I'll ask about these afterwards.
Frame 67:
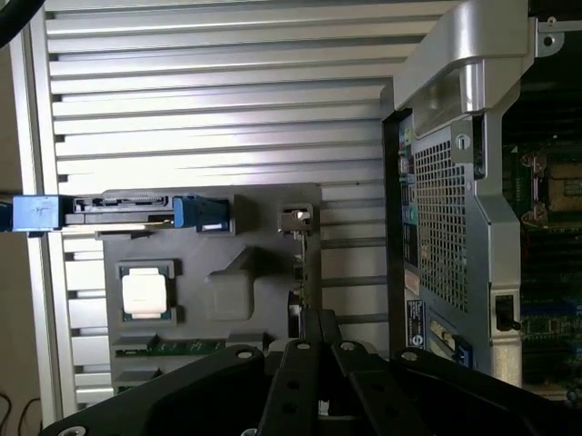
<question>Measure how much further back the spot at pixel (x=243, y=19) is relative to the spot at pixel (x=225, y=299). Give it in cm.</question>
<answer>About 13.5 centimeters.</answer>
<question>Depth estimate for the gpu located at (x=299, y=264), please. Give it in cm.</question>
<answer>About 29.2 centimeters.</answer>
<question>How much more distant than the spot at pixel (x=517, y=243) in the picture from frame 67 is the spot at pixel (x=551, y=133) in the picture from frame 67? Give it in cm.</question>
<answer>About 14.4 centimeters.</answer>
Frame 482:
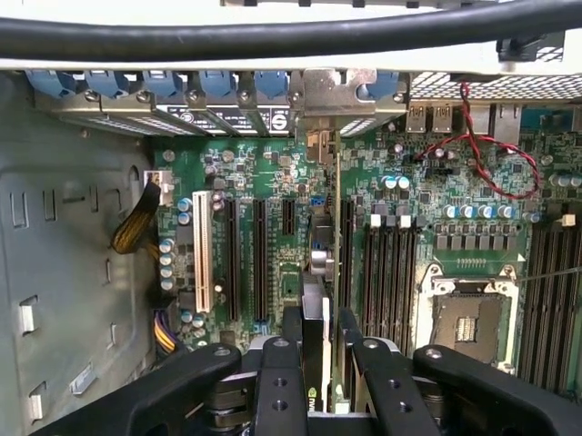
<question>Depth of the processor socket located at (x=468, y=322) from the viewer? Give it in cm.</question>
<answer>About 27.0 centimeters.</answer>
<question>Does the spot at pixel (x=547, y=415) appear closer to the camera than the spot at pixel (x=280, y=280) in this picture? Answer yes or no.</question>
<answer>Yes.</answer>
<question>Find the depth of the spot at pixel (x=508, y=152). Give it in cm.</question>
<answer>About 24.4 centimeters.</answer>
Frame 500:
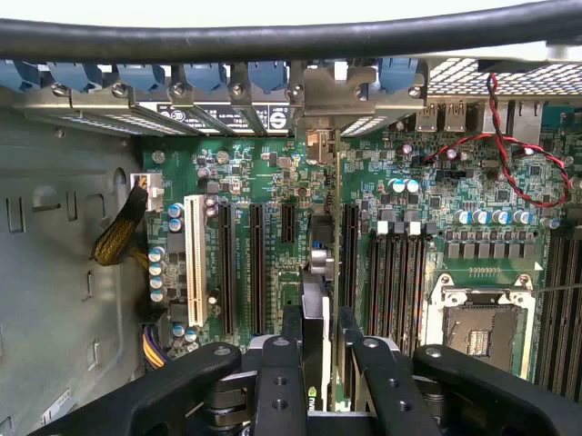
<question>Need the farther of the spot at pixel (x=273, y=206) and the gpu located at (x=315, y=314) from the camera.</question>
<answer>The spot at pixel (x=273, y=206).</answer>
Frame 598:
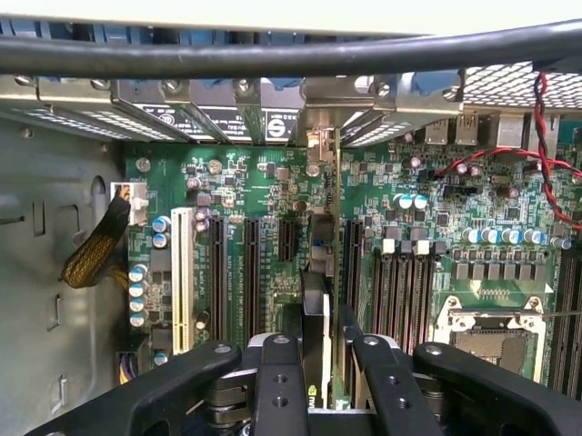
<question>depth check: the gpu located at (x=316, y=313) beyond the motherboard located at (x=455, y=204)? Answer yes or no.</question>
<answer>No.</answer>
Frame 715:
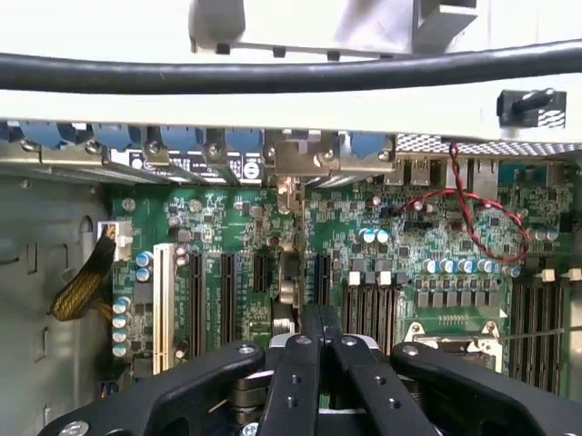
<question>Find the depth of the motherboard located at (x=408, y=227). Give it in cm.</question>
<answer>About 24.4 centimeters.</answer>
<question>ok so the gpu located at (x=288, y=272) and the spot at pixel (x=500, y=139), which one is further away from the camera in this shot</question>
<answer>The gpu located at (x=288, y=272).</answer>
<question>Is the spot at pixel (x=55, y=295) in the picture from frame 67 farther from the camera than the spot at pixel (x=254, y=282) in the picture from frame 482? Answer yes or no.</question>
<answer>Yes.</answer>
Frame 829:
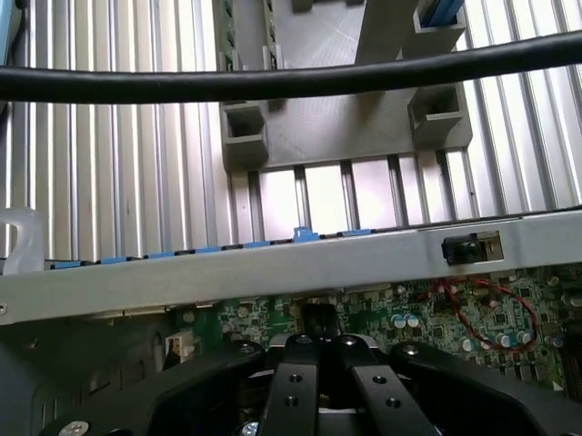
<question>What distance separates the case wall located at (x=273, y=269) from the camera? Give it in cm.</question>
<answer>About 12.1 centimeters.</answer>
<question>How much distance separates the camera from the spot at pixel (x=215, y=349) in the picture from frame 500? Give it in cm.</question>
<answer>About 10.5 centimeters.</answer>
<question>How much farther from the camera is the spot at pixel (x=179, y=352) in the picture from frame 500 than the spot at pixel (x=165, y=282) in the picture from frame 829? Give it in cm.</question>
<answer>12.9 centimeters.</answer>
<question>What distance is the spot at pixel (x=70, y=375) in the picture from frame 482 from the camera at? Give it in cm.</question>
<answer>About 16.9 centimeters.</answer>
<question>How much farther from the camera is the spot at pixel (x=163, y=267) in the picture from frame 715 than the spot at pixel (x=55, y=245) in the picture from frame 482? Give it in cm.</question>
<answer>6.2 centimeters.</answer>
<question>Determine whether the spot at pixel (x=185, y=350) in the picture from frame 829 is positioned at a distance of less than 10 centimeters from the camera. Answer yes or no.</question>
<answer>No.</answer>
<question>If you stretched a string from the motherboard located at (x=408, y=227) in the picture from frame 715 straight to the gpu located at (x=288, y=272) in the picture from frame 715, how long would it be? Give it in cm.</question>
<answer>About 10.2 centimeters.</answer>
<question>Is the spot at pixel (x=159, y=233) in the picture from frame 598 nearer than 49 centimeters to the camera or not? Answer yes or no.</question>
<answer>Yes.</answer>
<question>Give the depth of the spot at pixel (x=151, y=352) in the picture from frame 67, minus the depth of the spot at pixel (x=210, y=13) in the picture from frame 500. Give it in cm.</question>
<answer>26.3 centimeters.</answer>
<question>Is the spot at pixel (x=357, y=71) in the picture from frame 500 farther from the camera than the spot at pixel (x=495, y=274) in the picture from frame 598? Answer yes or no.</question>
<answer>No.</answer>
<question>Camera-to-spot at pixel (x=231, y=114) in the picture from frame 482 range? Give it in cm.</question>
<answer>About 16.1 centimeters.</answer>
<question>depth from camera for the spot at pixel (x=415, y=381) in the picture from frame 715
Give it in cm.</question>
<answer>About 10.2 centimeters.</answer>
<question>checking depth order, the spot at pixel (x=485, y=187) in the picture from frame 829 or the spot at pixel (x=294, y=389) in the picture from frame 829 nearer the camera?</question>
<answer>The spot at pixel (x=294, y=389) in the picture from frame 829.</answer>
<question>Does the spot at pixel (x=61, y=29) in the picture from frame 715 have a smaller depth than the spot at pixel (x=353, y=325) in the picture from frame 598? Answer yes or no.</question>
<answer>No.</answer>
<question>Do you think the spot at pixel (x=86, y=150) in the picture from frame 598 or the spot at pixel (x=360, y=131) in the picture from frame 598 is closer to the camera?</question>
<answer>The spot at pixel (x=360, y=131) in the picture from frame 598.</answer>
